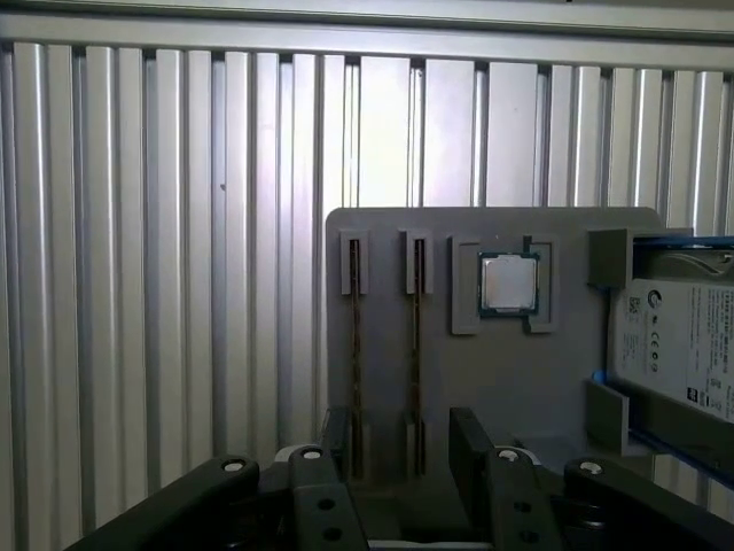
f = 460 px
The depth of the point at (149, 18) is 26.3 centimetres.
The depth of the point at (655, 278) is 23.3 centimetres.
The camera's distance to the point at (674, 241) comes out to 22.3 centimetres.
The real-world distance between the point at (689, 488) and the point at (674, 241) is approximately 18.3 centimetres.
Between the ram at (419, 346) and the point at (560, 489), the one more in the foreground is the point at (560, 489).
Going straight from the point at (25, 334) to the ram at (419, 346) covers 23.6 centimetres.
